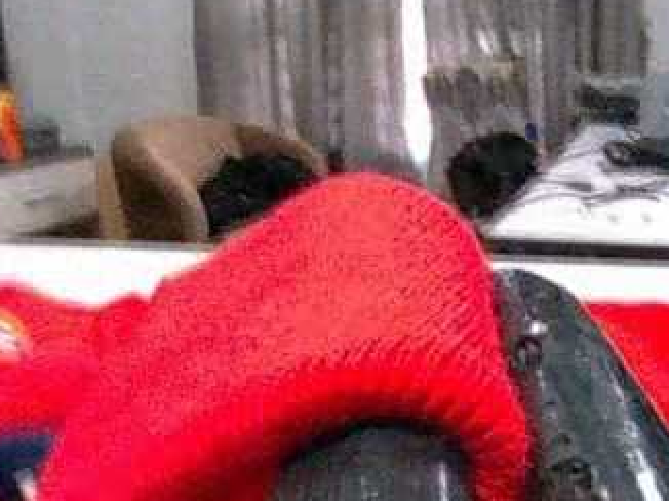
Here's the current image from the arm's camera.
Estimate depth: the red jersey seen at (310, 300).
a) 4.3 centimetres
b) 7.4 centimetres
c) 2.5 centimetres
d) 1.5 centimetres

b

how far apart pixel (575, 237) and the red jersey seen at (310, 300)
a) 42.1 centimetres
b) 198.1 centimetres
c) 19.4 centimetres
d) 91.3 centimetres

d

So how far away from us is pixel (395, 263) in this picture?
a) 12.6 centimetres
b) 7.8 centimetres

b

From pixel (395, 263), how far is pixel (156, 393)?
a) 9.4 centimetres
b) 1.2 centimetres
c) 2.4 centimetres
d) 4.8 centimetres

c

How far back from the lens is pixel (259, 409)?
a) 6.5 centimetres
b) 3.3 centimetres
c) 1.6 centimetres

a

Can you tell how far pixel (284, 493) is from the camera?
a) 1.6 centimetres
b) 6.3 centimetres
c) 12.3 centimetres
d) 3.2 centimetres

b

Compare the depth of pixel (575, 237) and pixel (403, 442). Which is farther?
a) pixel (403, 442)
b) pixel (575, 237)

b

